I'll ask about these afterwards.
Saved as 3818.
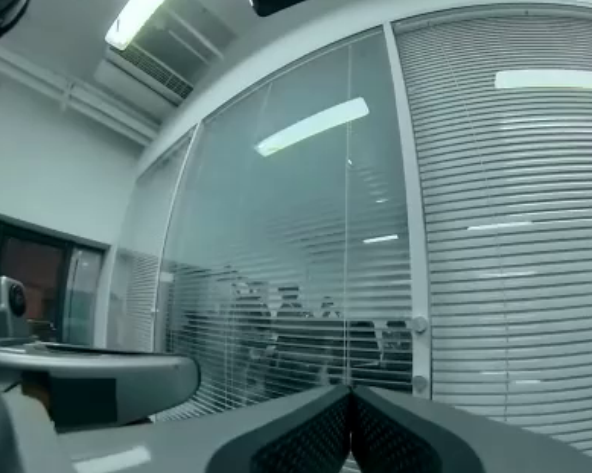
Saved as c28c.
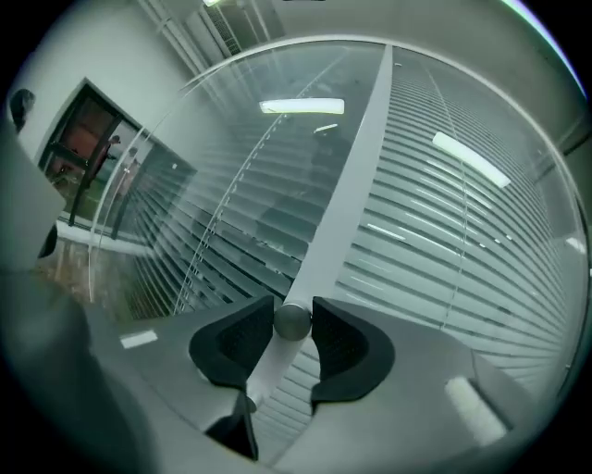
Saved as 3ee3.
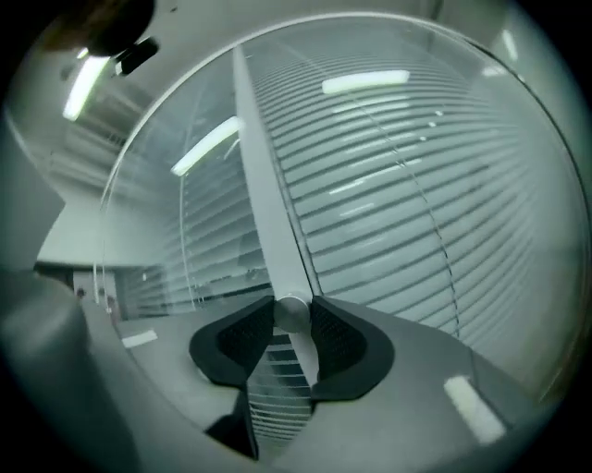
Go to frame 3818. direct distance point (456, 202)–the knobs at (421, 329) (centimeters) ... 26.7
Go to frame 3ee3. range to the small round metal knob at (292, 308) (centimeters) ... 11.0
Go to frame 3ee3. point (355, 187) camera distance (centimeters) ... 13.6
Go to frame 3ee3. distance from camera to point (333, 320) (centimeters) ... 8.0
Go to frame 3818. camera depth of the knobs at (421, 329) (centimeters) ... 33.9
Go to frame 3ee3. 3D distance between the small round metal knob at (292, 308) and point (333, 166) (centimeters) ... 15.2
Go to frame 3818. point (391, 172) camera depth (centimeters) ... 51.1
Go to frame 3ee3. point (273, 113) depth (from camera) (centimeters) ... 17.8
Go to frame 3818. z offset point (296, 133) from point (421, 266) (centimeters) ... 40.3
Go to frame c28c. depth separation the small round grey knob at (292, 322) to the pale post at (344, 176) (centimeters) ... 2.4
